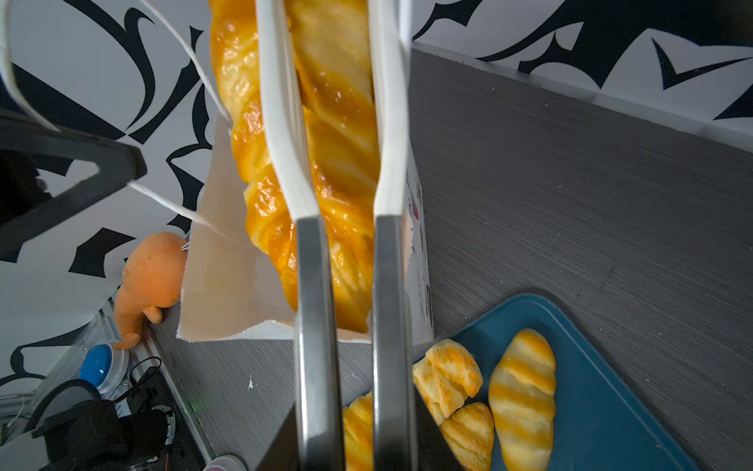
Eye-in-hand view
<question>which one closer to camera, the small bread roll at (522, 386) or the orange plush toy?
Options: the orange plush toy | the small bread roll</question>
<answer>the small bread roll</answer>
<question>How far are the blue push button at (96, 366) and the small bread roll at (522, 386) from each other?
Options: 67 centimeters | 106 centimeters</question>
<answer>67 centimeters</answer>
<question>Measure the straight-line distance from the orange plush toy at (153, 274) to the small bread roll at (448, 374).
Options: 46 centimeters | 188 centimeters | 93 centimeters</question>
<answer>46 centimeters</answer>
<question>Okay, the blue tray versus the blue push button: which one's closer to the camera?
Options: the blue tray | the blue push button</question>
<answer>the blue tray</answer>
